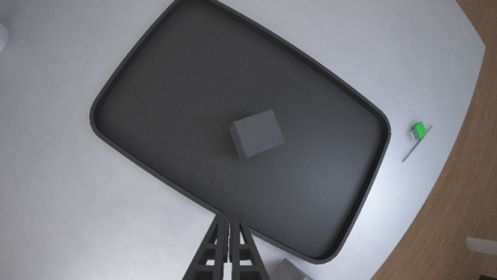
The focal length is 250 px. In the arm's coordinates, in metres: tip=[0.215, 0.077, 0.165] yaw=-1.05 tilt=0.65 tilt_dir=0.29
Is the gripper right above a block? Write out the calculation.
Block: pixel (256, 133)
Spot straight below the gripper: (220, 201)
Gap right in the picture ≈ 0.026 m
Gap up in the picture ≈ 0.054 m
Picture right, in the arm's axes = (cos(yaw), sin(yaw)) = (cos(-1.05), sin(-1.05)) = (0.498, -0.867)
Picture up, in the arm's axes = (-sin(yaw), cos(yaw)) = (0.867, 0.498)
Move = gap right * picture right + gap up * picture up = 0.026 * (0.498, -0.867) + 0.054 * (0.867, 0.498) = (0.060, 0.004) m
Target = tip + move = (0.215, 0.077) + (0.060, 0.004) = (0.275, 0.081) m
Distance to move = sqrt(0.060^2 + 0.004^2) = 0.060 m
Lined up (within 0.02 m)? 0.060 >= 0.02, so no
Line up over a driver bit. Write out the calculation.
Driver bit: pixel (416, 145)
Spot straight below the gripper: (220, 201)
Gap right in the picture ≈ 0.239 m
Gap up in the picture ≈ 0.049 m
Picture right, in the arm's axes = (cos(yaw), sin(yaw)) = (cos(-1.05), sin(-1.05)) = (0.498, -0.867)
Picture up, in the arm's axes = (-sin(yaw), cos(yaw)) = (0.867, 0.498)
Move = gap right * picture right + gap up * picture up = 0.239 * (0.498, -0.867) + 0.049 * (0.867, 0.498) = (0.162, -0.183) m
Target = tip + move = (0.215, 0.077) + (0.162, -0.183) = (0.377, -0.106) m
Distance to move = sqrt(0.162^2 + (-0.183)^2) = 0.244 m
Already lined up (within 0.02 m)? 0.244 >= 0.02, so no
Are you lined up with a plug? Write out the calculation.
Plug: pixel (418, 131)
Spot straight below the gripper: (220, 201)
Gap right in the picture ≈ 0.238 m
Gap up in the picture ≈ 0.065 m
Picture right, in the arm's axes = (cos(yaw), sin(yaw)) = (cos(-1.05), sin(-1.05)) = (0.498, -0.867)
Picture up, in the arm's axes = (-sin(yaw), cos(yaw)) = (0.867, 0.498)
Move = gap right * picture right + gap up * picture up = 0.238 * (0.498, -0.867) + 0.065 * (0.867, 0.498) = (0.175, -0.174) m
Target = tip + move = (0.215, 0.077) + (0.175, -0.174) = (0.390, -0.097) m
Distance to move = sqrt(0.175^2 + (-0.174)^2) = 0.247 m
Lined up (within 0.02 m)? 0.247 >= 0.02, so no
